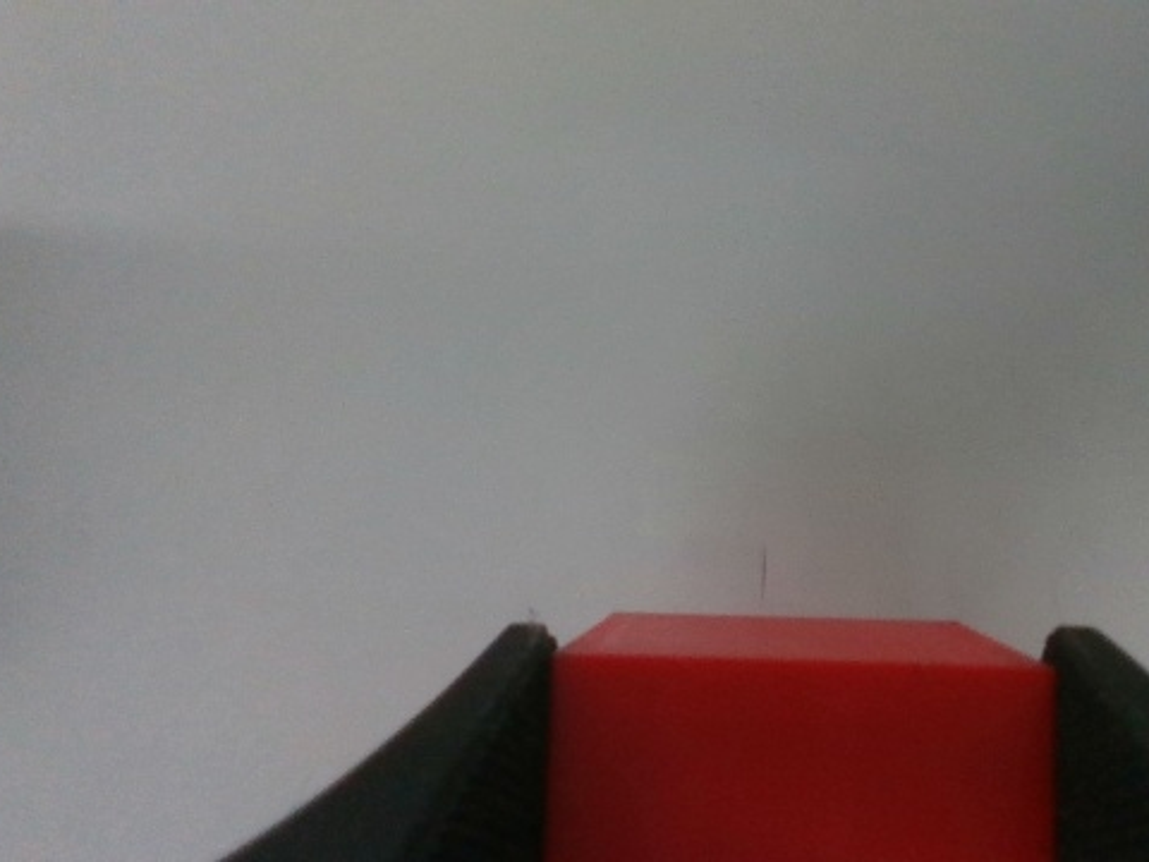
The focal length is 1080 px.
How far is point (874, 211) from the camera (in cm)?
18.6
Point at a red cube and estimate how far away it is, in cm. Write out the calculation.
Pixel: (769, 741)
Edge pixels: (551, 738), (1052, 738)
Size in the image = 1052 - 551 = 501 px
True size ~ 4.9 cm
Depth = focal length * true size / size in the image = 1080 * 4.9 / 501 = 10.6 cm
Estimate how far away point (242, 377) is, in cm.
17.9
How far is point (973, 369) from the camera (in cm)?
18.5
